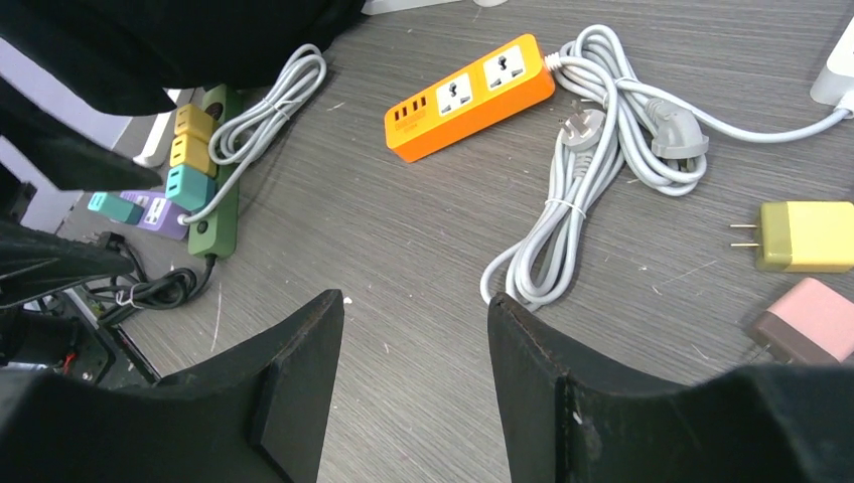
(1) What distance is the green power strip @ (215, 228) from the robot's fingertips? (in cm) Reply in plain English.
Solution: Distance from the fingertips to the green power strip @ (215, 228): 41.7 cm.
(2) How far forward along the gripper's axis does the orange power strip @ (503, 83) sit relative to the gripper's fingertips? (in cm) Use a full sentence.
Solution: The remaining forward travel before the fingers are even with the orange power strip @ (503, 83) is 25.7 cm.
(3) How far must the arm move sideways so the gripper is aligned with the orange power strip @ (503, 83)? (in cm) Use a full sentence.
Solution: The left/right displacement of the orange power strip @ (503, 83) relative to the tool tip is 7.2 cm to the right.
